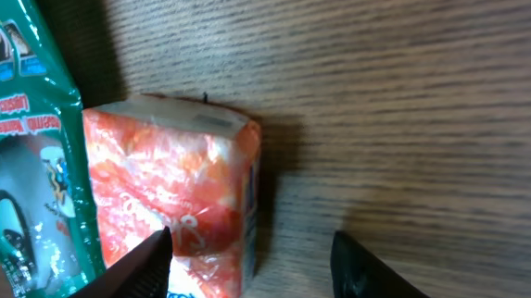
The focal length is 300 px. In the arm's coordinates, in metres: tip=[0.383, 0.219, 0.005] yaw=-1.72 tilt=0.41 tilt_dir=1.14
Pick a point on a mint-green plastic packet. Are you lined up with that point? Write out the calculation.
Mint-green plastic packet: at (24, 188)
Where the gripper would land: (250, 245)
Offset right in the picture ≈ -0.122 m
Offset up in the picture ≈ -0.008 m, after correcting for the viewing angle (in raw pixels, the point is above the landing spot)
Picture right, in the arm's axes = (cos(yaw), sin(yaw)) = (cos(-1.72), sin(-1.72)) = (-0.149, -0.989)
Picture up, in the arm's axes = (-sin(yaw), cos(yaw)) = (0.989, -0.149)
Move = offset right × picture right + offset up × picture up = -0.122 × (-0.149, -0.989) + (-0.008) × (0.989, -0.149) = (0.010, 0.122) m
Target = tip + move = (0.383, 0.219) + (0.010, 0.122) = (0.393, 0.341) m
Distance to move = √(0.010² + 0.122²) = 0.122 m
Lined up (within 0.02 m)? 0.122 ≥ 0.02, so no
